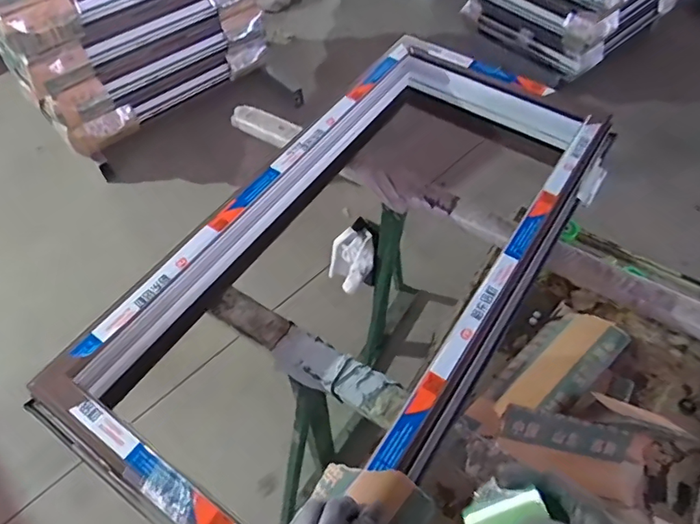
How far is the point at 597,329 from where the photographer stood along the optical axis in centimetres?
95.9

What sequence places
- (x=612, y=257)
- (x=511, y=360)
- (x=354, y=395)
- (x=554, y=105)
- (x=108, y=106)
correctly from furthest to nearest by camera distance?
(x=108, y=106) > (x=612, y=257) > (x=511, y=360) > (x=554, y=105) > (x=354, y=395)

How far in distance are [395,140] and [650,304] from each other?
726 millimetres

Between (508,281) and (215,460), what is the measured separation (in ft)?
3.847

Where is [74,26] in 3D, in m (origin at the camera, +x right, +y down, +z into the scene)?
(-1.006, -0.862, 1.810)

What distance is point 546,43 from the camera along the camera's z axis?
2190mm

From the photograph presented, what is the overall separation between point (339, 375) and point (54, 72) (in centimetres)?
172.7

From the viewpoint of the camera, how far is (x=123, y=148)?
2177 mm

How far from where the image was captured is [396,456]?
1.882 feet

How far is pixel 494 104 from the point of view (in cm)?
98.3

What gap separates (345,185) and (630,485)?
5.268ft

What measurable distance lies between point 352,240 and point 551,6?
5.154 ft

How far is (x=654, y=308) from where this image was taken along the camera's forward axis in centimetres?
85.5

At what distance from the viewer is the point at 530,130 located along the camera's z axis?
96.3cm

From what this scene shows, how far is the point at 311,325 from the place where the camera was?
1.755m

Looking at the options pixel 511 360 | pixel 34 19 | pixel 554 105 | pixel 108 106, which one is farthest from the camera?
pixel 108 106

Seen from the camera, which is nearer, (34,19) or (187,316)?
(187,316)

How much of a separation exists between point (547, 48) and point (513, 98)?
1.518 meters

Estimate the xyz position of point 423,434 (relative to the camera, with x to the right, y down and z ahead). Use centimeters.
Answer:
(9.7, 22.6, 65.1)

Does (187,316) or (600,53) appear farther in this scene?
(600,53)

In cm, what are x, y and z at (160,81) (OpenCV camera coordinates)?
(-84.1, -80.1, 219.6)

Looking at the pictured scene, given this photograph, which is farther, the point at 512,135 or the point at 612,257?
the point at 612,257

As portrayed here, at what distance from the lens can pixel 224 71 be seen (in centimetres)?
239.2
